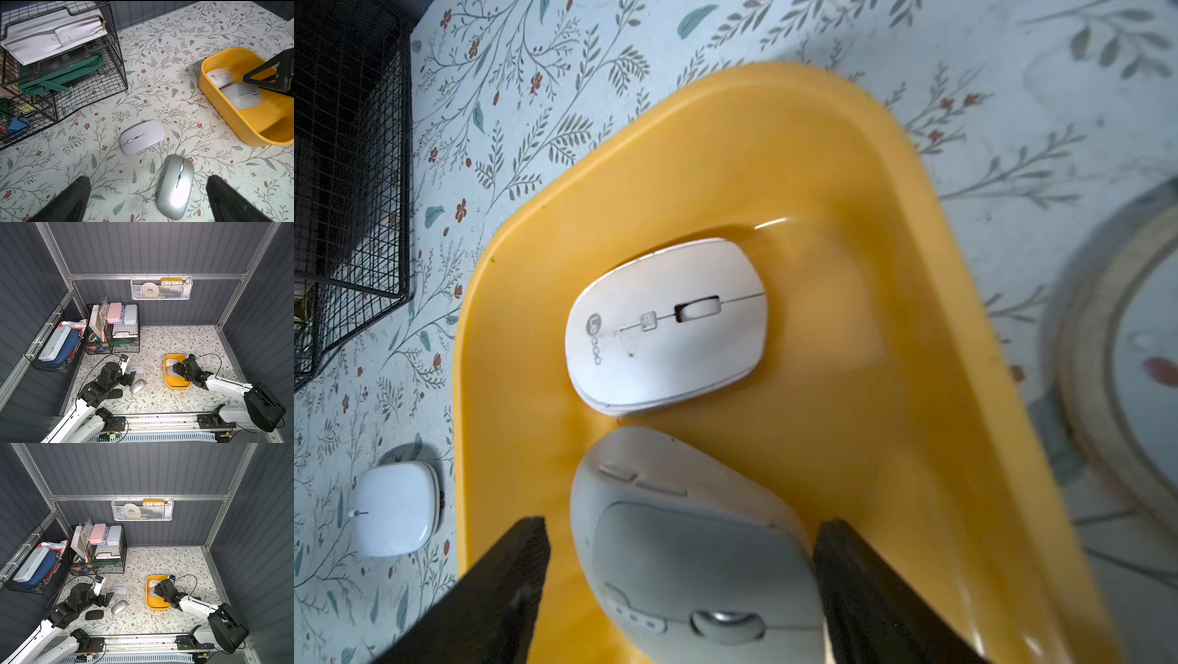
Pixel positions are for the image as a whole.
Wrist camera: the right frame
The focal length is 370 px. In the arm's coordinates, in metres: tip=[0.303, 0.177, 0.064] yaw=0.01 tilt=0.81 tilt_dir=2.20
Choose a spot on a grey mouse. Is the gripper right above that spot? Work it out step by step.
Grey mouse: at (686, 564)
Spot straight below the gripper: (701, 529)
Error right in the image ~ -0.003 m
Error up in the image ~ -0.009 m
Image right, in the arm's axes = (cos(yaw), sin(yaw)) = (cos(0.01), sin(0.01)) = (1.000, 0.010)
Image up, in the arm's axes = (-sin(yaw), cos(yaw)) = (-0.010, 1.000)
Move = error right * image right + error up * image up = -0.003 * (1.000, 0.010) + (-0.009) * (-0.010, 1.000) = (-0.003, -0.009) m
New position = tip + move = (0.303, 0.177) + (-0.003, -0.009) = (0.300, 0.168) m
Distance to move = sqrt((-0.003)**2 + (-0.009)**2) = 0.009 m
Lined up (within 0.02 m)? 0.009 < 0.02, so yes
